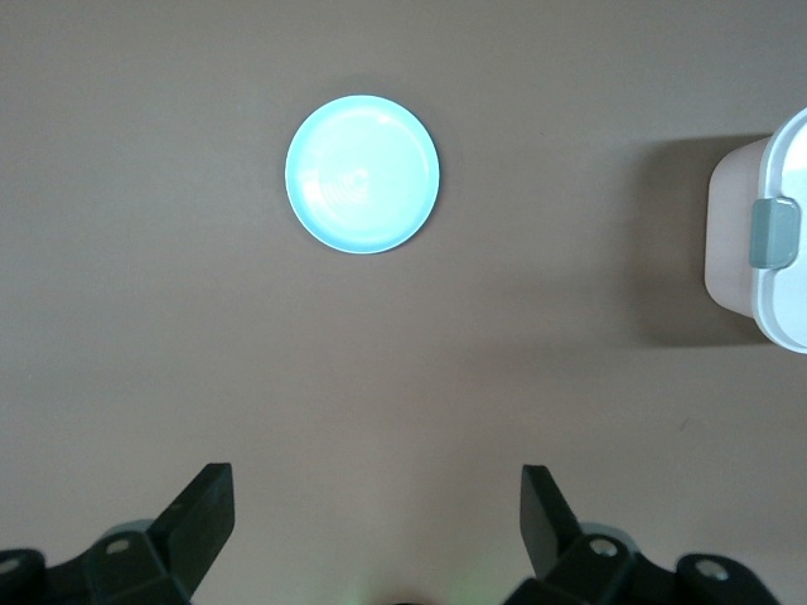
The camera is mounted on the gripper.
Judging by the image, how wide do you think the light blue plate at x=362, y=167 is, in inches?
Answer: 7.2 inches
